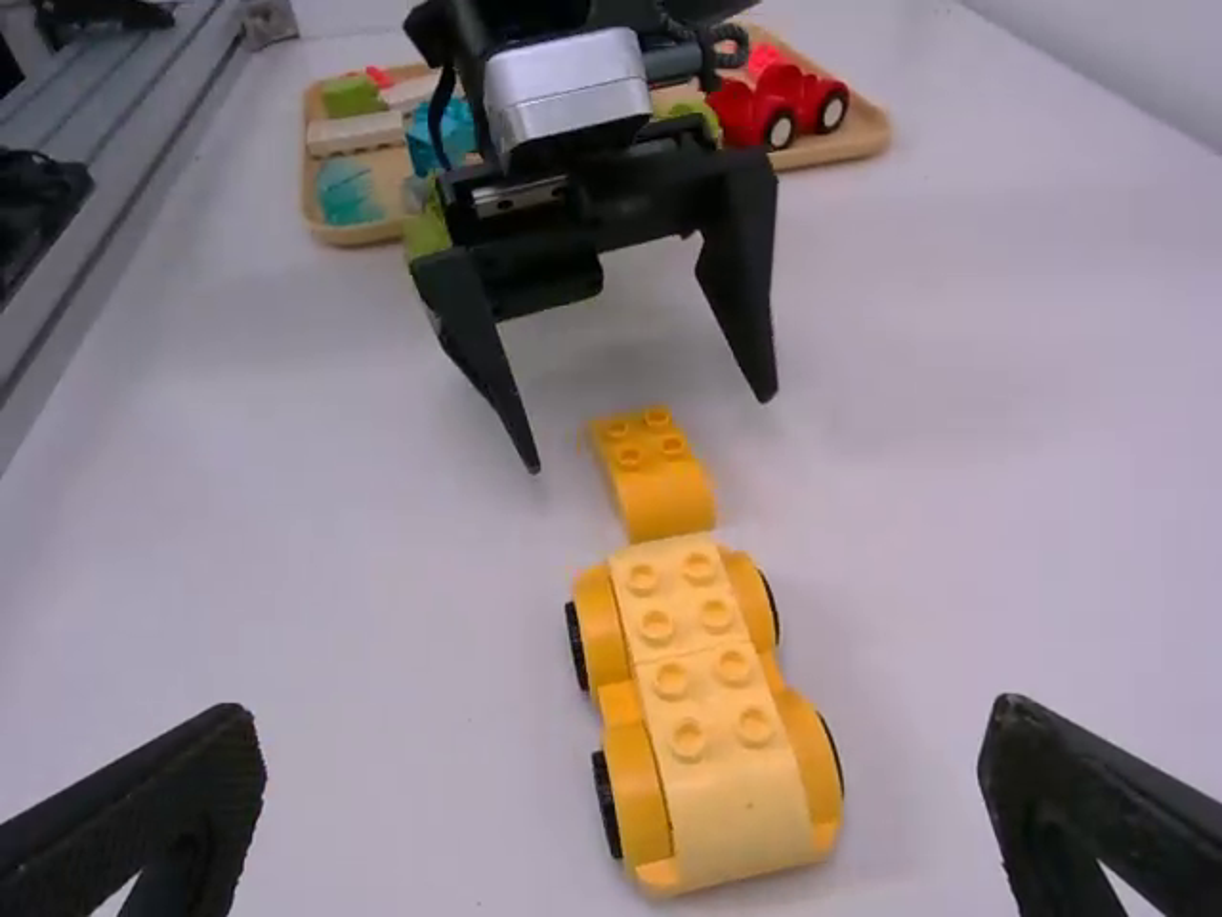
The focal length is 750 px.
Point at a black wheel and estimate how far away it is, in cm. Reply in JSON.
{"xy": [604, 793], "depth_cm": 18.5}
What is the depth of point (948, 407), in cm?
31.4
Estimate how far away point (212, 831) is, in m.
0.084
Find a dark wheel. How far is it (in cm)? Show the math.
Position in the image: (833, 109)
Edges: (821, 135), (843, 90)
Size in the image = √((843 − 821)² + (135 − 90)²) = 50 px
Actual size ≈ 3.1 cm
Depth = focal length × actual size / size in the image = 750 × 3.1 / 50 = 46.5 cm
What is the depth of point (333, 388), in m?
0.340
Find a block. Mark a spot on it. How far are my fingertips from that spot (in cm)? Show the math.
Where the fingertips would meet: pixel (618, 742), depth ≈ 9.5 cm
Block: pixel (659, 486), depth ≈ 26.0 cm
Forward = object depth − fingertip depth = 26.0 − 9.5 = 16.5 cm
Right of the fingertips ≈ 1.5 cm
Down from the fingertips ≈ -2.8 cm
Distance = √(forward² + right² + down²) = √(16.5² + 1.5² + (-2.8)²) = 16.8 cm
